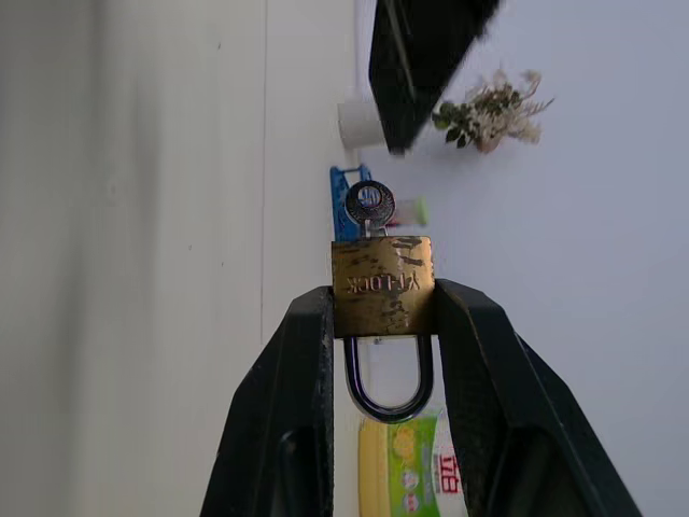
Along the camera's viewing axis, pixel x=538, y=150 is 717 mm out.
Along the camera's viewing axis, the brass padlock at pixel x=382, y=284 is 99 mm out.
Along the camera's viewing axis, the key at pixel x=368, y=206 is 110 mm out.
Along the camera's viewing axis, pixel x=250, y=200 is 279 mm out.
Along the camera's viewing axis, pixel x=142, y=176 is 174 mm out.
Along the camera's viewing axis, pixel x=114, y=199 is 156 mm out.
